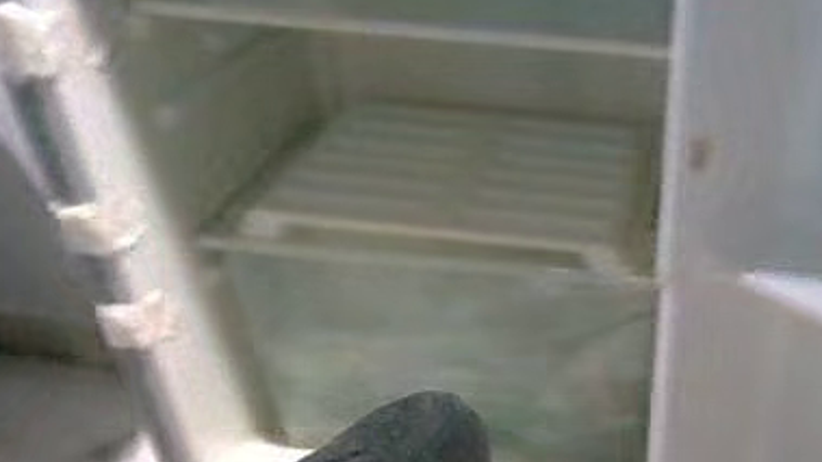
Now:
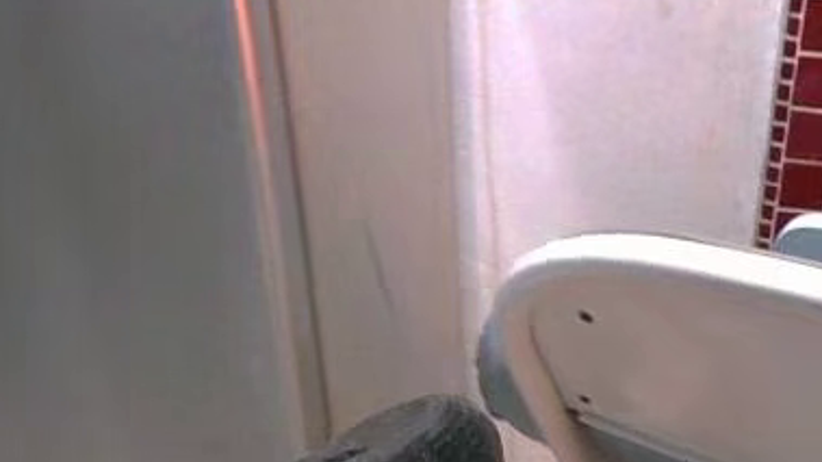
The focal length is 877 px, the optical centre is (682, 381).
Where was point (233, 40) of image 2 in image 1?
out of view
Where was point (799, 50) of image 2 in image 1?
out of view
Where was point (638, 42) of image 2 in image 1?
out of view
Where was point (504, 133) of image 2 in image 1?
out of view
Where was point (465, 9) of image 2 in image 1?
out of view
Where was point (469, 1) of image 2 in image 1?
out of view
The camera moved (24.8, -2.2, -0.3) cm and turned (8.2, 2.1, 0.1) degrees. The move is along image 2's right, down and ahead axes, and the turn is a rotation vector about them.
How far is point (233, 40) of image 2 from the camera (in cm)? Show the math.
Same point in image 1: out of view, so can't triangulate
Estimated depth ≈ 44.5 cm
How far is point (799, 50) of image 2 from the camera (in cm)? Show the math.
Same point in image 1: out of view, so can't triangulate
Estimated depth ≈ 81.6 cm
